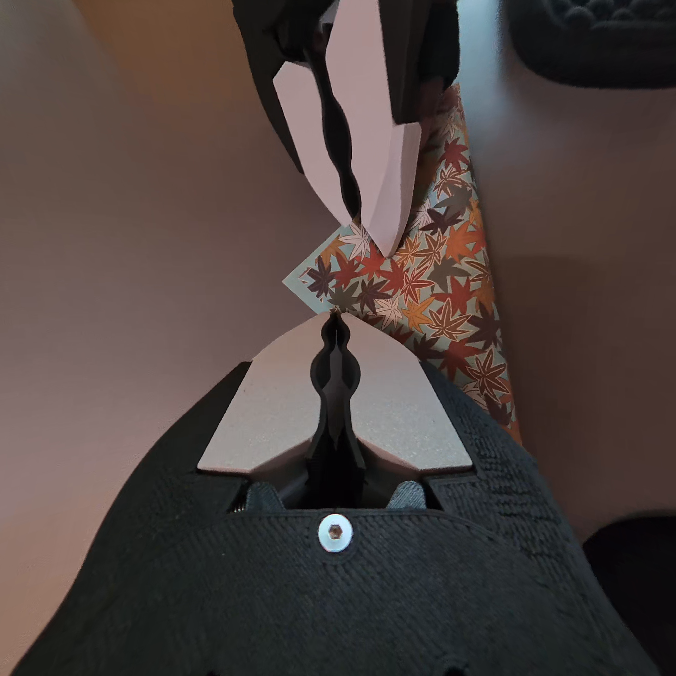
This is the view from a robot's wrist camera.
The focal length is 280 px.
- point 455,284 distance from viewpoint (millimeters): 125
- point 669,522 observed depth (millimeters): 115
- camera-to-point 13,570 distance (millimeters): 124
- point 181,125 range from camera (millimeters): 184
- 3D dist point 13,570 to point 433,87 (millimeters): 266
